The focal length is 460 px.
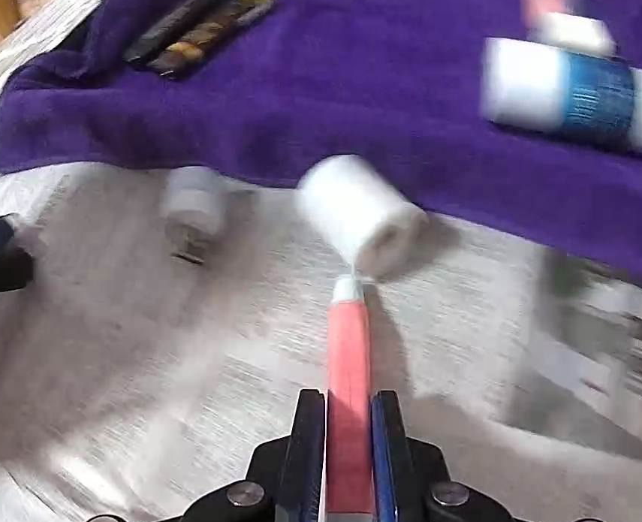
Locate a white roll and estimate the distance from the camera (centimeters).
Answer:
(365, 215), 13.1 centimeters

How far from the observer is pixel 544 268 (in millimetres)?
149

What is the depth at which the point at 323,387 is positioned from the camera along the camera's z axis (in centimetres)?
14.0

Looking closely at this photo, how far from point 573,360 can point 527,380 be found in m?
0.018

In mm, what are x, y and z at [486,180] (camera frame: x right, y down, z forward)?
(53, -26, 140)

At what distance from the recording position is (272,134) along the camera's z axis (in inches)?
6.19

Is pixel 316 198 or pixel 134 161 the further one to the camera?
pixel 134 161

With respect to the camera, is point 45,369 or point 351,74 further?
point 351,74

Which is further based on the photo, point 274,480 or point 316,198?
point 316,198

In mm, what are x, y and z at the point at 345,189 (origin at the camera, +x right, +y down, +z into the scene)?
(7, -22, 140)

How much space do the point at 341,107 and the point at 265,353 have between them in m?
0.084

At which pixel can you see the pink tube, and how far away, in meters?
(348, 376), 0.127 meters

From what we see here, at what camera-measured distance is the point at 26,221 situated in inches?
7.88

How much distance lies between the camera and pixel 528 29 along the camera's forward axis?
210mm

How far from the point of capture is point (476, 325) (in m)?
0.143

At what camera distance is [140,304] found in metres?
0.165

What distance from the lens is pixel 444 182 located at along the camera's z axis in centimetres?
14.8

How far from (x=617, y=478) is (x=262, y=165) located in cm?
16.3

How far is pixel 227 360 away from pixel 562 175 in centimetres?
12.3
